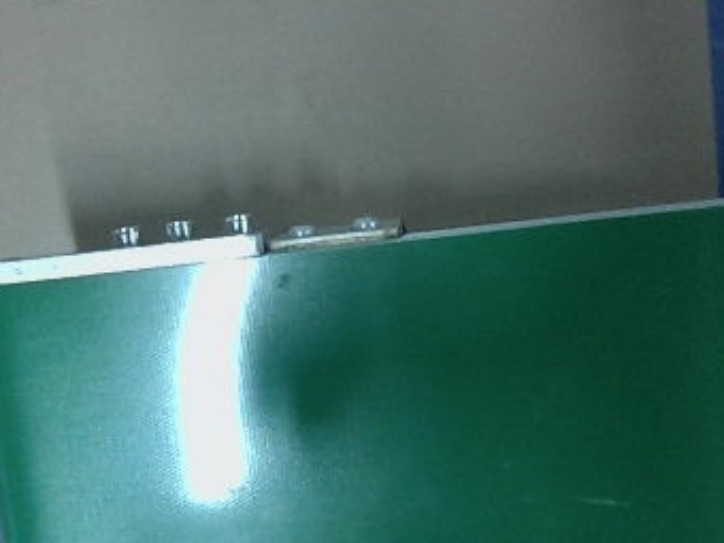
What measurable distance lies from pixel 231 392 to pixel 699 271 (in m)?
0.116

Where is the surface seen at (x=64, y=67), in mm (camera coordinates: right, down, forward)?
(-92, -63, 306)

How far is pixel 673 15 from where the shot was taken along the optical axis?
0.297 meters

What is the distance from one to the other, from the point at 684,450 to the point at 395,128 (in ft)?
0.416

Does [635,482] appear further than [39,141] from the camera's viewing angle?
No

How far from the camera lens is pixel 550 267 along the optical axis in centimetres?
23.8

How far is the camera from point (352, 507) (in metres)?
0.244

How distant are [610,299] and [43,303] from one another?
13.9cm

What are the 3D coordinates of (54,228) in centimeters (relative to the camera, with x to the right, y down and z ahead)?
(-9.7, -1.3, 30.9)

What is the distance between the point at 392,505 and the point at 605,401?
5.8 centimetres

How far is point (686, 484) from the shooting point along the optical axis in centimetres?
24.0

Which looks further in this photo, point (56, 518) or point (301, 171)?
point (301, 171)

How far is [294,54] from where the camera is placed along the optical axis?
30.3 centimetres

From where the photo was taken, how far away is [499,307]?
23.9 cm

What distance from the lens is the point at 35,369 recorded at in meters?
0.244

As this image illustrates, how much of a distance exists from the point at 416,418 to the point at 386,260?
0.130 ft

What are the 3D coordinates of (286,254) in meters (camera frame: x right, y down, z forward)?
(-0.018, -0.004, 0.240)

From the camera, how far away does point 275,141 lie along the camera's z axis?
0.305 m

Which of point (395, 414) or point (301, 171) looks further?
point (301, 171)

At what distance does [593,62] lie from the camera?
0.299 m
